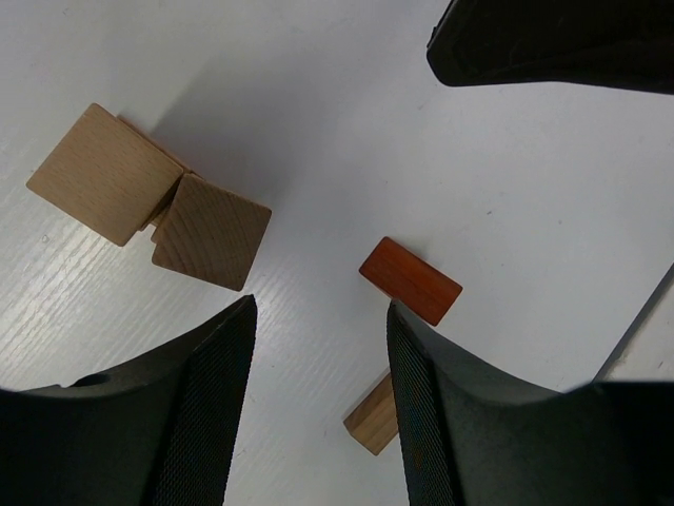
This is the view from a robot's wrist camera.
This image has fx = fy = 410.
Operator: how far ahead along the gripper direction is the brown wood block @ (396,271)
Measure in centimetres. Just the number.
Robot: 8
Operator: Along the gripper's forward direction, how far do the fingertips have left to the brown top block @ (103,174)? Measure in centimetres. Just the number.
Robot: 1
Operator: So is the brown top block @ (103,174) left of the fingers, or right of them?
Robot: left
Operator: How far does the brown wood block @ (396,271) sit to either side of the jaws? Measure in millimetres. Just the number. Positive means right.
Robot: 43
